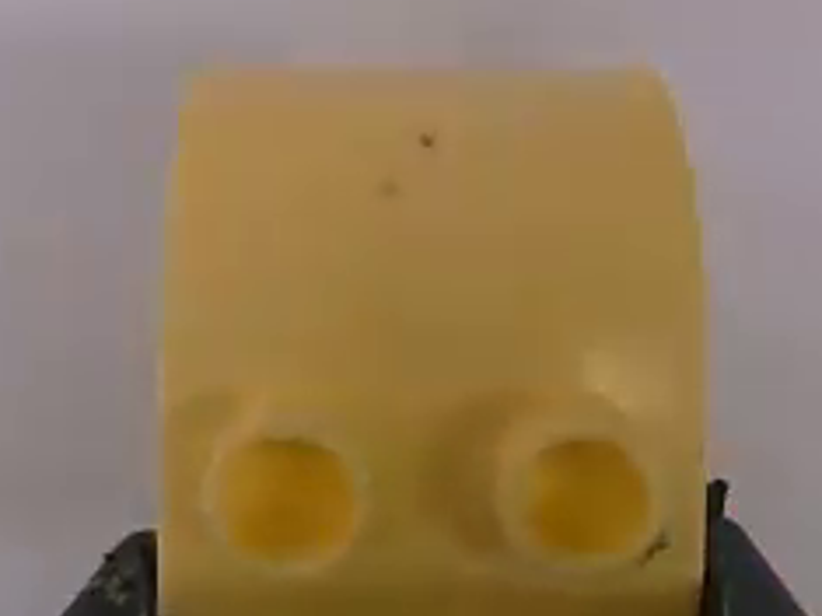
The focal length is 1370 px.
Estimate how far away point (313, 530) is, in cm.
8.0
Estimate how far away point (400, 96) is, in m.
0.093
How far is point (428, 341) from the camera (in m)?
0.082
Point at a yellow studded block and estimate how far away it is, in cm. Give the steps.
Position in the image: (435, 278)
Opposite edges: (162, 476), (701, 476)
Apparent size = 701 - 162 = 539 px
Actual size ~ 3.2 cm
Depth = focal length * actual size / apparent size = 1370 * 3.2 / 539 = 8.1 cm
